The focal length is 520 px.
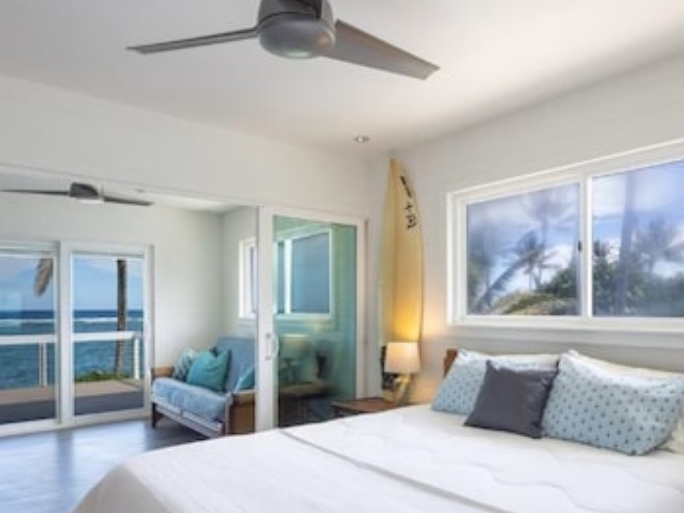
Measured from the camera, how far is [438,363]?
3936mm

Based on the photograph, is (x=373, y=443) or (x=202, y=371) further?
(x=202, y=371)

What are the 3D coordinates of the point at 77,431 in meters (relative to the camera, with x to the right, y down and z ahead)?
(-2.84, 1.92, 5.54)

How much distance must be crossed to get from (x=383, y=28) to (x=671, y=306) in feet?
6.88

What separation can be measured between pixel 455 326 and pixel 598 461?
181 centimetres

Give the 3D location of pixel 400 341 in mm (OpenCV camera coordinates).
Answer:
(474, 693, 4064)

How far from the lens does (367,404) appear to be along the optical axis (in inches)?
157

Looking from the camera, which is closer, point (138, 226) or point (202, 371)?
point (202, 371)

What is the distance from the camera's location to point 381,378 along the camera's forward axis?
438 centimetres

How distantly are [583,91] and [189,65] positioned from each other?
89.2 inches

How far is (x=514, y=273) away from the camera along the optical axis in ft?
11.8

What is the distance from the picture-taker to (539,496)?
5.41ft

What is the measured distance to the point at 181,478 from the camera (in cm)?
185

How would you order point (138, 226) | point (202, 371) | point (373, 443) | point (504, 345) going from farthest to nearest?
point (138, 226) > point (202, 371) > point (504, 345) > point (373, 443)

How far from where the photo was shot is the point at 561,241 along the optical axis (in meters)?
3.35

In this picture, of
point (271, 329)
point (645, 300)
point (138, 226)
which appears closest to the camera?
point (645, 300)

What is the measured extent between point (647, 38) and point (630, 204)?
89 cm

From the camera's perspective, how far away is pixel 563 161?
3237 millimetres

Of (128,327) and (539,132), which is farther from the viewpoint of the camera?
(128,327)

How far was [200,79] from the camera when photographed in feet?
10.3

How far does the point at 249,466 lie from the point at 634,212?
2532mm

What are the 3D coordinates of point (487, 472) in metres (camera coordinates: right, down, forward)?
(0.57, 0.85, 1.92)

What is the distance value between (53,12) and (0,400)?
5.26 metres
